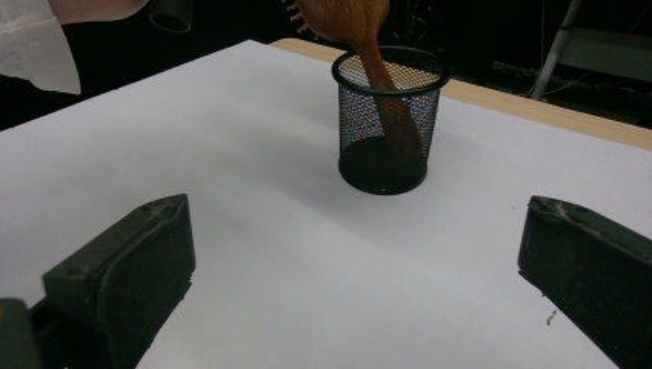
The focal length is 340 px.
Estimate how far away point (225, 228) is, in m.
0.269
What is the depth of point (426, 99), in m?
0.236
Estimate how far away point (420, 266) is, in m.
0.234
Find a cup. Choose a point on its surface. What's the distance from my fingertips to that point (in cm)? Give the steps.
Where the fingertips would meet: at (351, 203), depth ≈ 11.2 cm
Cup: at (382, 172), depth ≈ 27.5 cm
Forward = object depth - fingertip depth = 27.5 - 11.2 = 16.3 cm
Right of the fingertips ≈ 3.8 cm
Down from the fingertips ≈ -1.6 cm
Straight-line distance = √(forward² + right² + down²) = √(16.3² + 3.8² + (-1.6)²) = 16.8 cm
